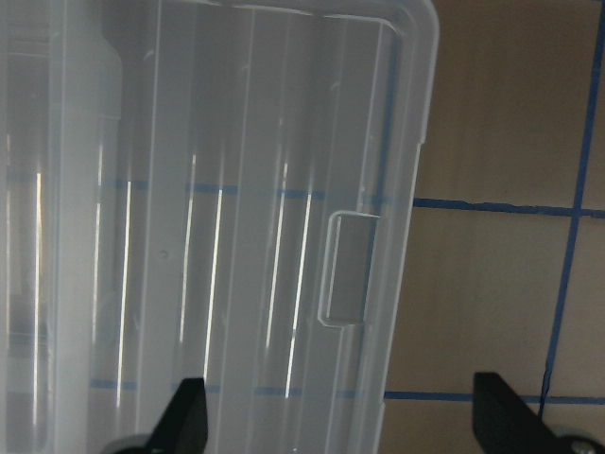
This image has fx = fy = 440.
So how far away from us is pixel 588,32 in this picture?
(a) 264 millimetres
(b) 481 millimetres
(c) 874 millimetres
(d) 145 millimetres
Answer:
b
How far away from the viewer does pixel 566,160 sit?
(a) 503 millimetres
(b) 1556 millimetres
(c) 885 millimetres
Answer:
a
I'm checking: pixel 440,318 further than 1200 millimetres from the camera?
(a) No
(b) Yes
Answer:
a
